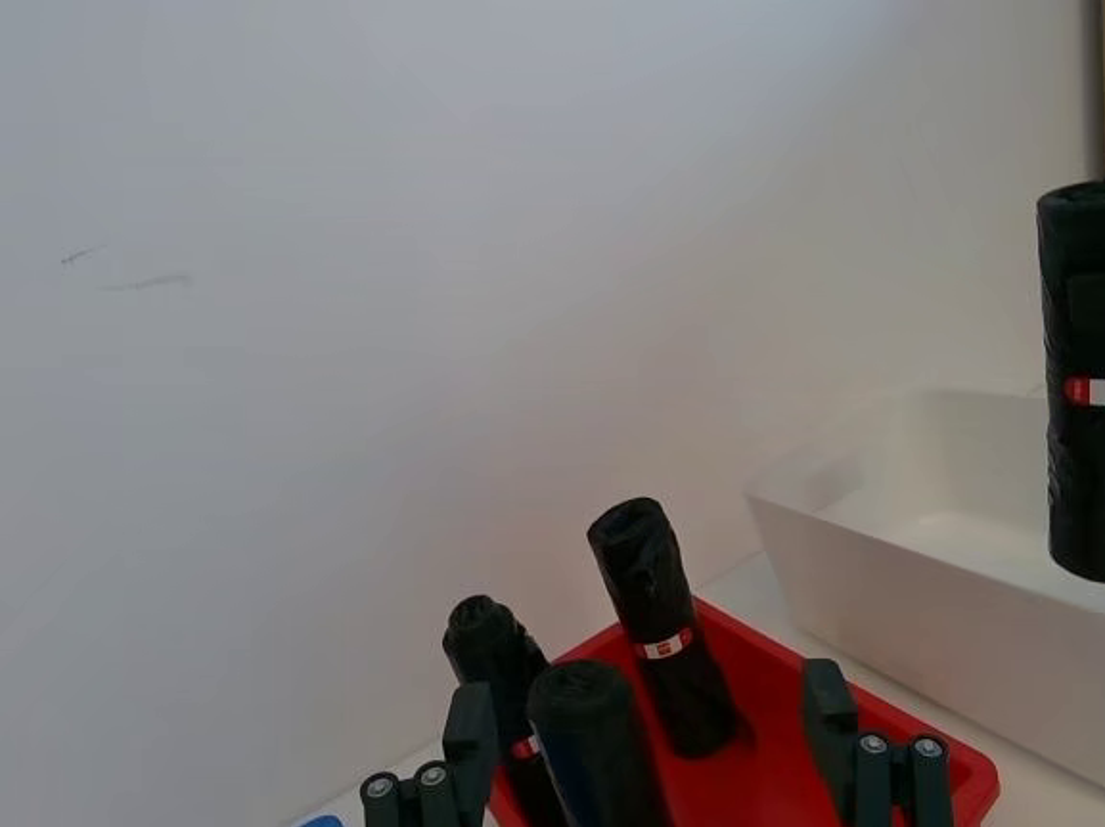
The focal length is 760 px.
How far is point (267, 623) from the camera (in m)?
0.475
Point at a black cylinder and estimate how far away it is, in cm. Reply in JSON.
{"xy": [581, 703], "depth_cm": 27.6}
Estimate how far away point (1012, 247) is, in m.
0.755
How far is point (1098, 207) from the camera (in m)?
0.234
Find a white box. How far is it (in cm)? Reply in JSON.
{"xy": [904, 525], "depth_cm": 60.7}
